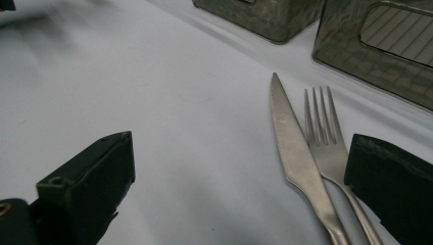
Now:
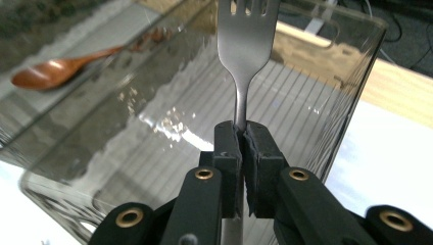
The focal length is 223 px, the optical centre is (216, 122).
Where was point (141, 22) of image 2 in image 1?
out of view
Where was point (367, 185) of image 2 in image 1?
out of view
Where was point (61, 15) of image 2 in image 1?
out of view
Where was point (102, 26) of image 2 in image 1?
out of view
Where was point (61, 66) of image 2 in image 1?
out of view
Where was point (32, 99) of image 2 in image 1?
out of view
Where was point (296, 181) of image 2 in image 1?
on the gripper
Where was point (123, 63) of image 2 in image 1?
out of view
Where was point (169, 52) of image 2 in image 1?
out of view
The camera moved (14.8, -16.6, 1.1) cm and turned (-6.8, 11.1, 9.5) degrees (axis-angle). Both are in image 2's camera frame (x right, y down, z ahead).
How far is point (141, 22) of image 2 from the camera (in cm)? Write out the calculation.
Same point in image 1: out of view, so can't triangulate
Estimated depth ~ 31.5 cm
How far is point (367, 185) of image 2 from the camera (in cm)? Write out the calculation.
Same point in image 1: out of view, so can't triangulate
Estimated depth ~ 19.6 cm
